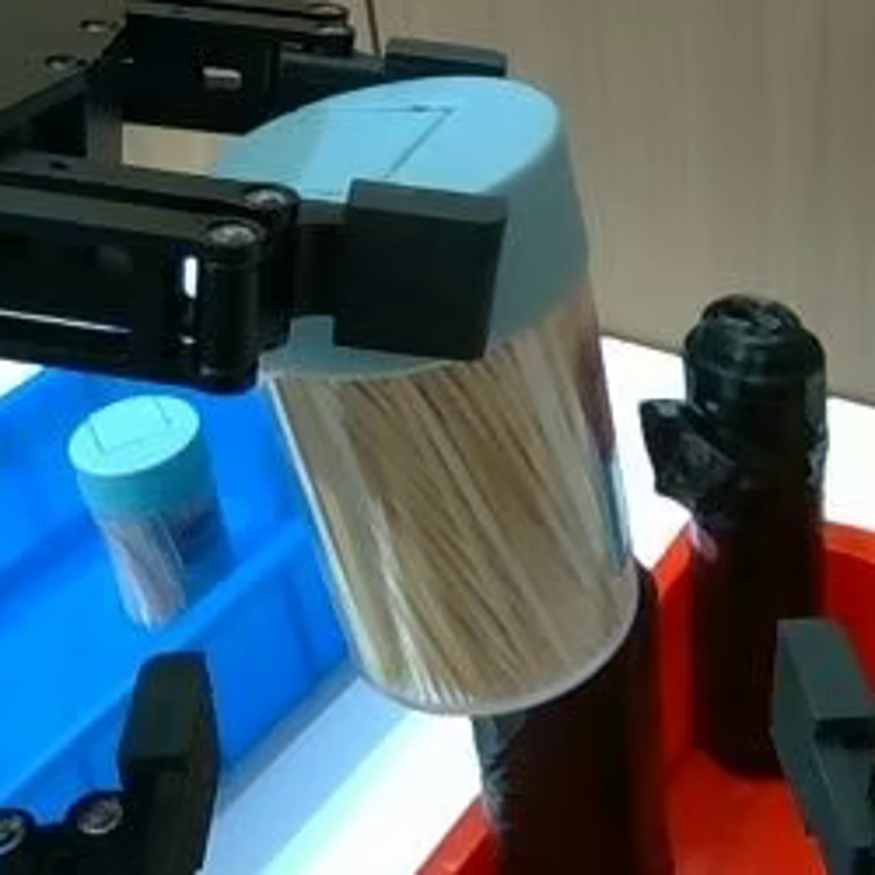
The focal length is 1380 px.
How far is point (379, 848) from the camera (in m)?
0.444
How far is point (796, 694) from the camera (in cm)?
14.8
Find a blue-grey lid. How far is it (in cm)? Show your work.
Position in the image: (138, 453)
Edge pixels: (72, 460), (205, 449)
Size in pixels = √((205 - 72)² + (460 - 449)²) = 133 px
Real size ≈ 4.8 cm
Depth = focal length × real size / size in pixels = 1380 × 4.8 / 133 = 49.8 cm
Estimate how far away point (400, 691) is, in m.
0.200
